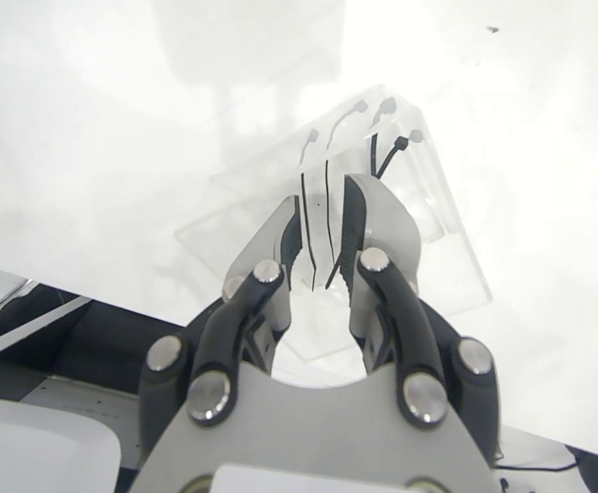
How far back from the lens is the spot at pixel [378, 201], in cm? Spell it out.
Answer: Ten centimetres.
Estimate the real-world distance between the spot at pixel [258, 203] and the spot at pixel [515, 461]. I need it in cm. Spell it out.
Answer: Two hundred sixty-three centimetres.
checking depth order, the spot at pixel [515, 461] or the spot at pixel [331, 322] nearer the camera?
Answer: The spot at pixel [331, 322].
If you measured from the camera, how much farther would the spot at pixel [106, 344] be than the spot at pixel [258, 203], in cm? Spell it out.
Answer: Thirty-six centimetres.
Give an estimate of the distance between the spot at pixel [331, 322] and the spot at pixel [259, 213]. I need it in cm. Spell it out.
Answer: Nine centimetres.
